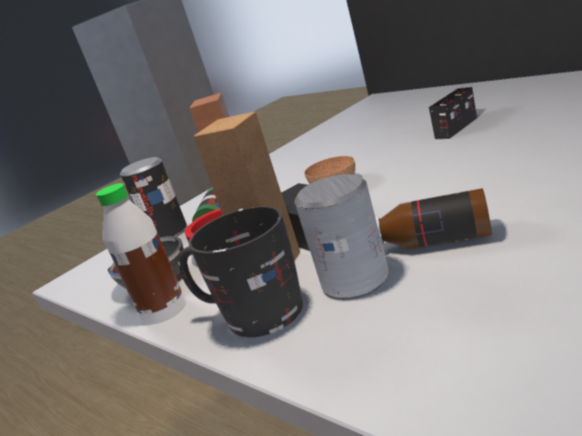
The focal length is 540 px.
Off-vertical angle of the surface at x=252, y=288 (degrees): 4
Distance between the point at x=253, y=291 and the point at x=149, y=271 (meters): 0.149
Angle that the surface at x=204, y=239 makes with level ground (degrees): 89
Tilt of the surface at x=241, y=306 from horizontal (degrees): 85
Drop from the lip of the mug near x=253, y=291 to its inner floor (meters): 0.096
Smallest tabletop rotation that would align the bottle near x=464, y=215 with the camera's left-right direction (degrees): 11
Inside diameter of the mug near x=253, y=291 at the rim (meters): 0.091
